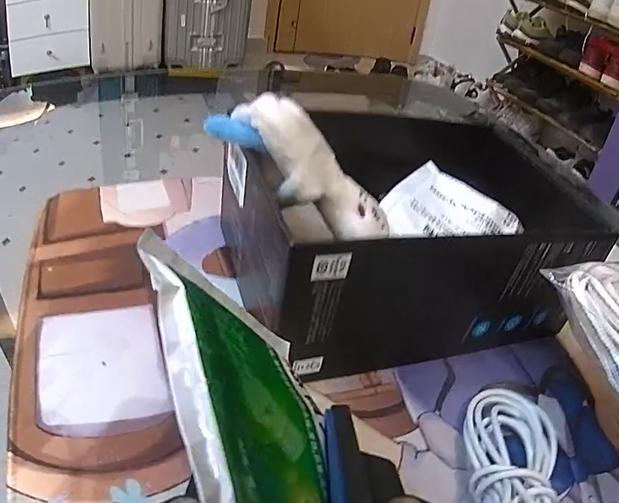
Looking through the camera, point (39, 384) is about 17 cm away.
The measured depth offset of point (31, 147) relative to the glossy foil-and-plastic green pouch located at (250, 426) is 26 cm.
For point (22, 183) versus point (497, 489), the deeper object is point (22, 183).
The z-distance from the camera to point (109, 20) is 155 cm.
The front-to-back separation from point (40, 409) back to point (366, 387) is 4 cm.
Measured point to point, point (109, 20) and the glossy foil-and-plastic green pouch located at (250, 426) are 192 cm apart.
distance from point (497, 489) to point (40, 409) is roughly 18 cm
